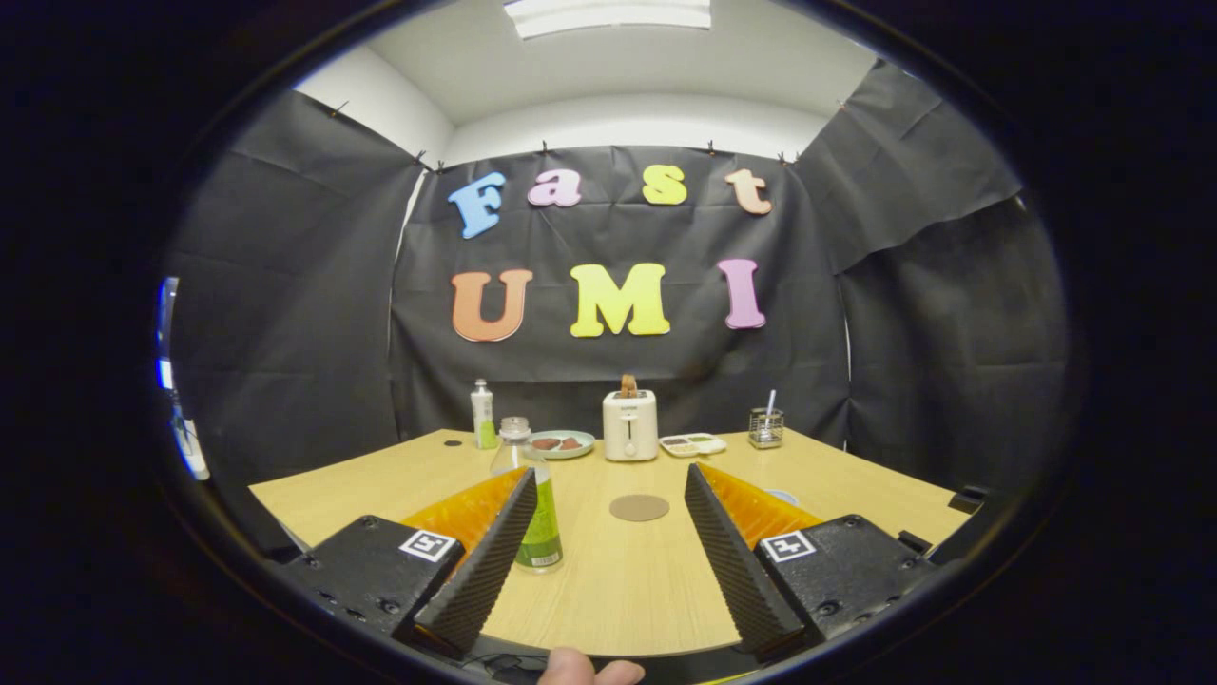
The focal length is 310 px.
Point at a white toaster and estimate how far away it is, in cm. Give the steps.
Pixel: (630, 425)
Edge pixels: (604, 427), (656, 424)
Apparent size = √((656 − 604)² + (427 − 424)²) = 52 px
Physical size ≈ 11.4 cm
Distance from the camera = focal length × physical size ÷ apparent size = 310 × 11.4 ÷ 52 = 68.0 cm
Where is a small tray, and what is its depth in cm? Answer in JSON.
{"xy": [693, 444], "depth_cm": 69.7}
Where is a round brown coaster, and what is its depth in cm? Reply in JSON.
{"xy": [639, 507], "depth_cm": 41.4}
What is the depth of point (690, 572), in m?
0.23
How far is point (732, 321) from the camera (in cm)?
100.9
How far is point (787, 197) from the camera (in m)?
1.04
